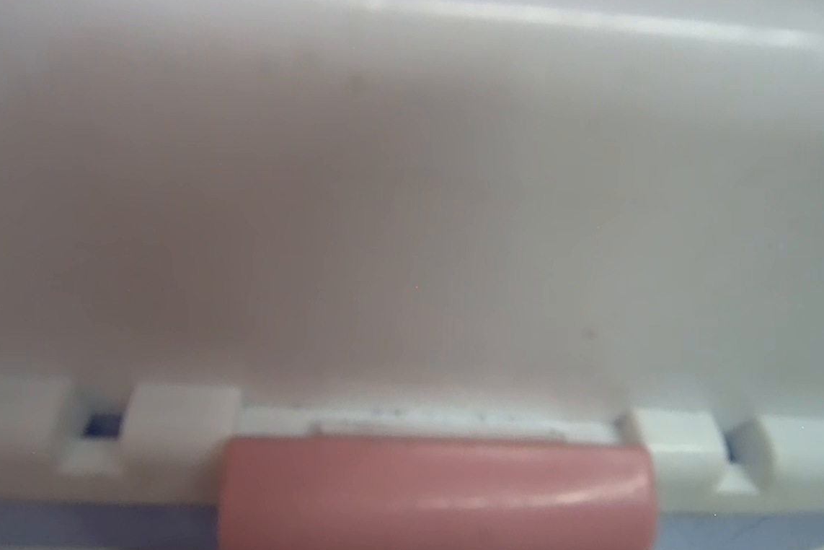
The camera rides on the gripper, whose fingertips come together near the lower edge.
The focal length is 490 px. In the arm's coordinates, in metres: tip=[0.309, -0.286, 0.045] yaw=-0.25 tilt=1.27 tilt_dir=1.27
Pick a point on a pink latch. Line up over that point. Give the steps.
Pink latch: pixel (430, 507)
Spot straight below the gripper: (395, 547)
Gap right in the picture: about -0.004 m
Gap up in the picture: about -0.011 m, ignoring height (the point only appears above the landing spot because of the viewpoint)
Picture right, in the arm's axes = (cos(yaw), sin(yaw)) = (cos(-0.25), sin(-0.25)) = (0.969, -0.247)
Picture up, in the arm's axes = (-sin(yaw), cos(yaw)) = (0.247, 0.969)
Move = gap right * picture right + gap up * picture up = -0.004 * (0.969, -0.247) + (-0.011) * (0.247, 0.969) = (-0.007, -0.010) m
Goal = tip + move = (0.309, -0.286) + (-0.007, -0.010) = (0.302, -0.296) m
Distance to move = sqrt((-0.007)^2 + (-0.010)^2) = 0.012 m
Lined up before the move (within 0.02 m)? 0.012 < 0.02, so yes
